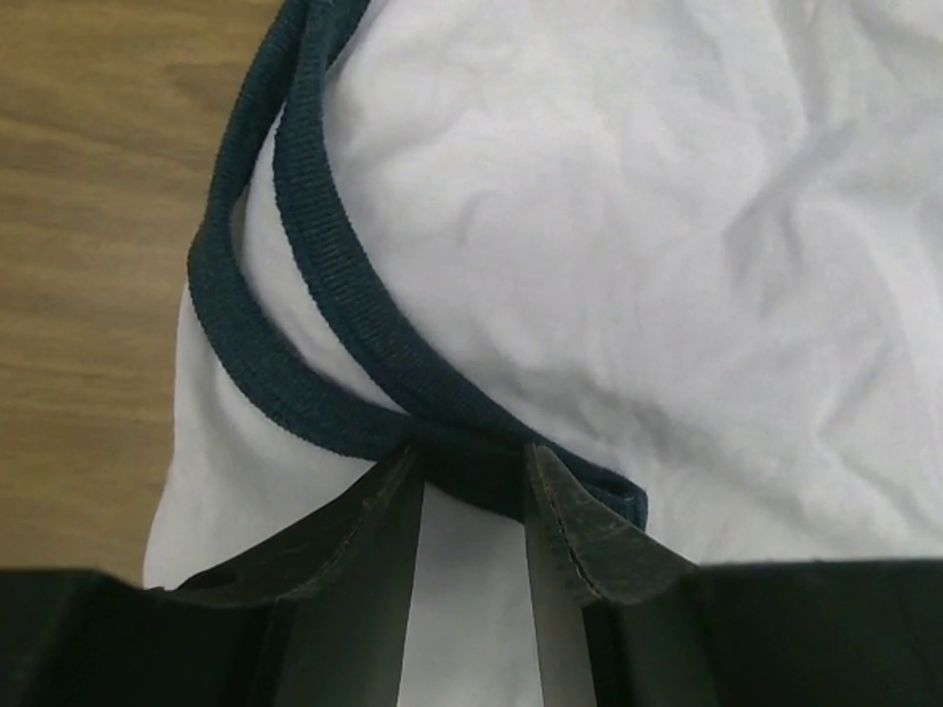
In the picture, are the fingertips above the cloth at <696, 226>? no
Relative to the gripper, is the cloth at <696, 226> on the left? no
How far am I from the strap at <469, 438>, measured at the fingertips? 0.005 m
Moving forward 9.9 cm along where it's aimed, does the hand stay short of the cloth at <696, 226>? no
